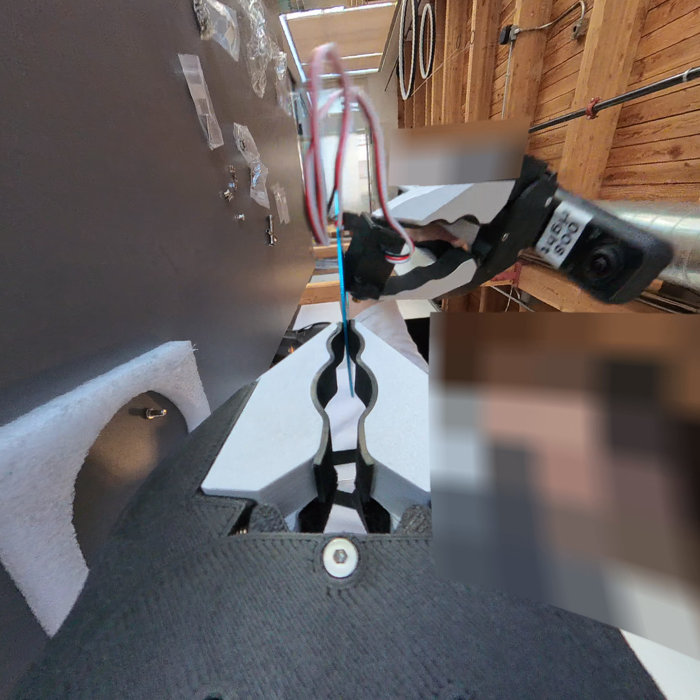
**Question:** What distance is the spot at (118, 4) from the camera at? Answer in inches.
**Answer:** approx. 6.9 in

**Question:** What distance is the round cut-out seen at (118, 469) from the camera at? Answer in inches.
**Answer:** approx. 5.7 in

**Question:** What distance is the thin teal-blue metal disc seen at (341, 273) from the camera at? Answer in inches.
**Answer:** approx. 5.7 in

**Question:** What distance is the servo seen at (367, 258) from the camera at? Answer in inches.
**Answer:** approx. 6.3 in

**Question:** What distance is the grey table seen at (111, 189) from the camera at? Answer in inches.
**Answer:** approx. 6.2 in

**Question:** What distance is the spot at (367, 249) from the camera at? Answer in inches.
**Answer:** approx. 6.2 in

